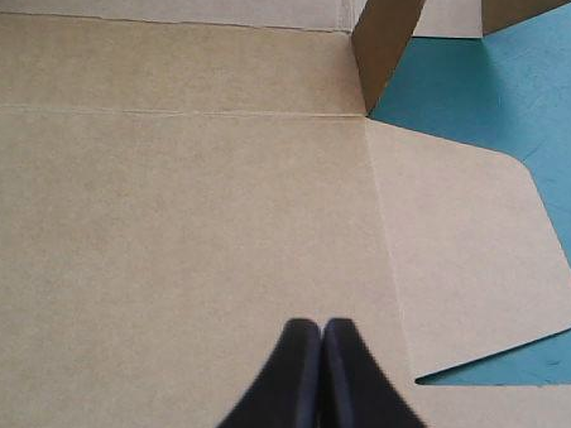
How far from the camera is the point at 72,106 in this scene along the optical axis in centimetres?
36.4

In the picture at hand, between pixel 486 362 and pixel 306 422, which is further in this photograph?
pixel 486 362

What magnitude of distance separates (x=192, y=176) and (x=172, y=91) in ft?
0.237

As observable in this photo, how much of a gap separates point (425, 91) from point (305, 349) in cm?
33.9

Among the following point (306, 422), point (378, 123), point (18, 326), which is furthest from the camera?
point (378, 123)

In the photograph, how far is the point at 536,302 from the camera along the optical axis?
1.015ft

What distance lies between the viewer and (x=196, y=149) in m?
0.351

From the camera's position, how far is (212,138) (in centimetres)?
35.8

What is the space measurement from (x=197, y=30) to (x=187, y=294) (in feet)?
0.685

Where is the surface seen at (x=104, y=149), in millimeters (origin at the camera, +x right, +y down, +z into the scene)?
(-98, -35, 344)

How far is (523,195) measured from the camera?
1.170 feet

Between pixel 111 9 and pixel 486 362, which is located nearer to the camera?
pixel 486 362

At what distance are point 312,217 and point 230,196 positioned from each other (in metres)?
0.045

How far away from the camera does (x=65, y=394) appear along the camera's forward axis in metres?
0.255

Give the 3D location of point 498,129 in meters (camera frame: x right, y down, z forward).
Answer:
(0.137, -0.054, 0.395)

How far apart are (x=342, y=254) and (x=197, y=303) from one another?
0.076 m

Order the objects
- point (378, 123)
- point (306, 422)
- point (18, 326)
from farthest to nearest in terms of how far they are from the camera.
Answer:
point (378, 123)
point (18, 326)
point (306, 422)

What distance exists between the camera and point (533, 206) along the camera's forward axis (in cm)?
35.1

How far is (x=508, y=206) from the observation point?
13.77 inches

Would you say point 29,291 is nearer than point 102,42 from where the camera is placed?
Yes

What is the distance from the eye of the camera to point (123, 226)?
1.018 feet

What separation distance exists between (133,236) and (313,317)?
96 mm

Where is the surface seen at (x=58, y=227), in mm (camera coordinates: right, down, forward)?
(-109, 7, 307)
